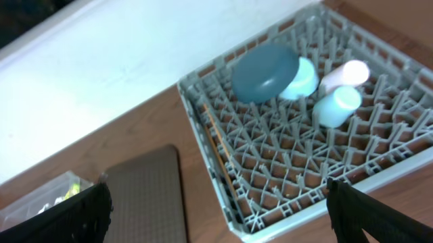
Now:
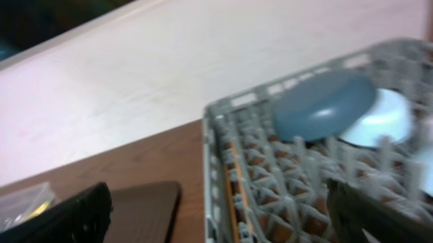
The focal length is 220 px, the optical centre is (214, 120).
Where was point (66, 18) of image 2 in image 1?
[14, 20]
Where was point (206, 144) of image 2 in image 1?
[190, 118]
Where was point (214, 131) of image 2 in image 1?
[190, 101]
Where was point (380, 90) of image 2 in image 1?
[300, 59]
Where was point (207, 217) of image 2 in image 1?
[208, 167]
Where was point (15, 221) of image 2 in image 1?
[51, 202]
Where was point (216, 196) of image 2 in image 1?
[207, 152]
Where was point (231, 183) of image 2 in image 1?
[212, 137]
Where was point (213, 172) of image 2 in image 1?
[201, 135]
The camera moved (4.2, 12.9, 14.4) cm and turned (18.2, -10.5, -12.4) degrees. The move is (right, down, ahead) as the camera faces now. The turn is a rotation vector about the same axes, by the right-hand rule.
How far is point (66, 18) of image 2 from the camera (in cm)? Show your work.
In image 1: (14, 20)
Lens distortion: small
With the camera's turn undone = (14, 20) rotated by (-18.2, 10.5, 12.4) degrees = (105, 75)
Shift in y = 75 - 18 = 57 px
Pixels from centre = 75 - 120 = -45 px
Depth = (focal length * move down - pixels from centre * move ahead) / shift = (220 * 12.9 - (-45) * 14.4) / 57 = (2838 - (-648)) / 57 = 3486 / 57 = 61.2 cm
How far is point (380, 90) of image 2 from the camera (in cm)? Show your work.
In image 1: (300, 59)
Lens distortion: small
With the camera's turn undone = (300, 59) rotated by (-18.2, 10.5, 12.4) degrees = (352, 153)
Shift in y = 153 - 90 = 63 px
Pixels from centre = 153 - 120 = 33 px
Depth = (focal length * move down - pixels from centre * move ahead) / shift = (220 * 12.9 - 33 * 14.4) / 63 = (2838 - 475.2) / 63 = 2362.8 / 63 = 37.5 cm
